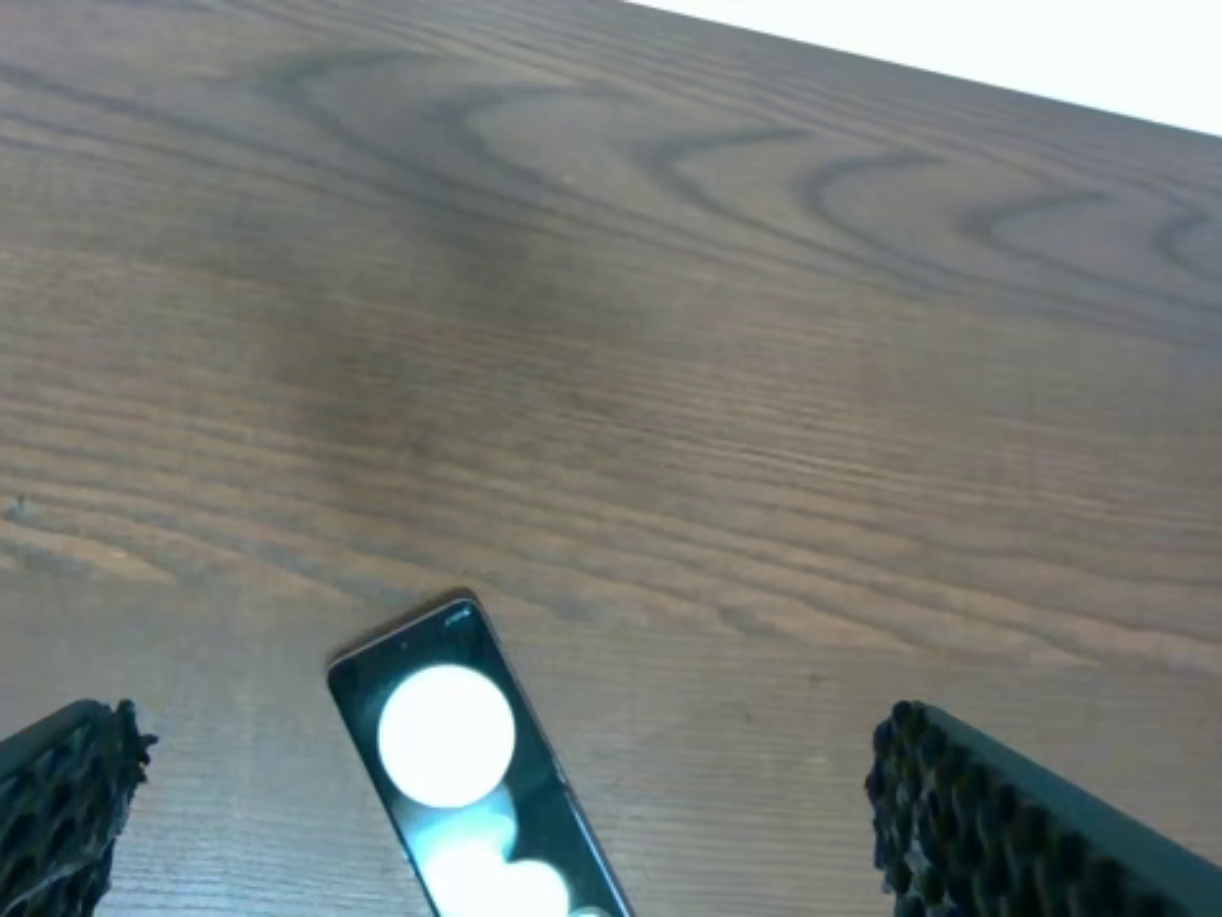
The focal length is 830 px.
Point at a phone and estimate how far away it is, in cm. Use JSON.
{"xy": [487, 816], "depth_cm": 33.4}
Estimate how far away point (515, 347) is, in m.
0.400
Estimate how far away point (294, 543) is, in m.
0.354
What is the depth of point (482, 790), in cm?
33.6
